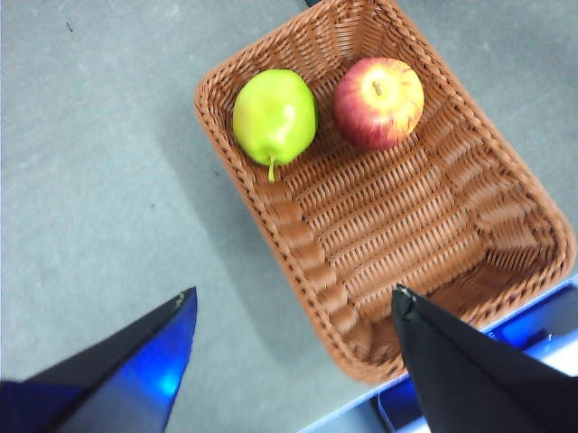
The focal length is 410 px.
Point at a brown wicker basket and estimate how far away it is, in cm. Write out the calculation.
Pixel: (444, 214)
Opposite edges: (290, 20), (467, 321)
Size in pixels = sqrt((467 - 290)^2 + (321 - 20)^2) = 349 px
True size ≈ 28.8 cm
Depth = focal length * true size / size in pixels = 410 * 28.8 / 349 = 33.8 cm
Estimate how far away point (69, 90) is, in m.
0.466
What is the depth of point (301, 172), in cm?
38.9
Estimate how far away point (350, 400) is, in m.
0.354
